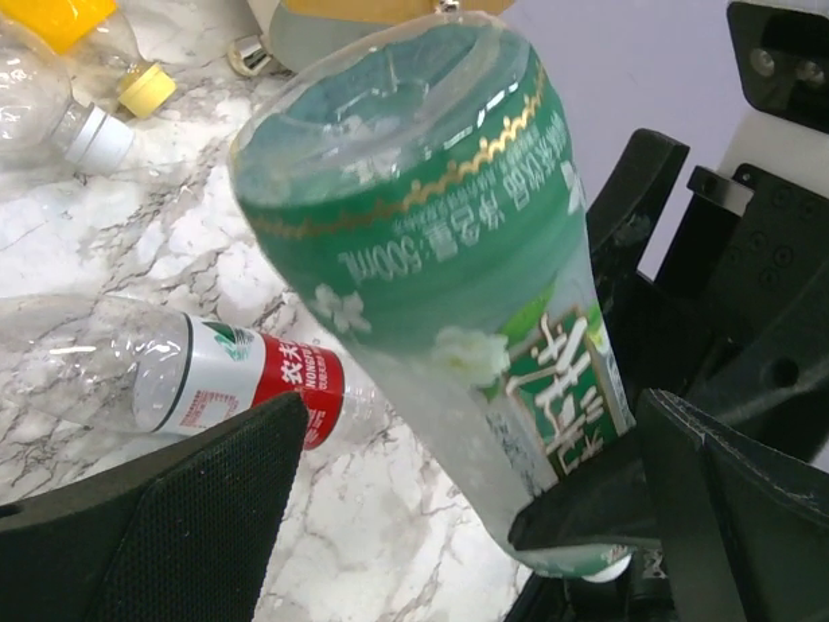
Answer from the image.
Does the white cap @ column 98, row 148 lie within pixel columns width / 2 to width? No.
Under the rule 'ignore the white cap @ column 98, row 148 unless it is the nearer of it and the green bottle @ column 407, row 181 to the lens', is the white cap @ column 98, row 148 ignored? Yes.
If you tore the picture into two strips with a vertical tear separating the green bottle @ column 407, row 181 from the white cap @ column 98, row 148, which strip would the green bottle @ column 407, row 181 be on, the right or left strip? Right.
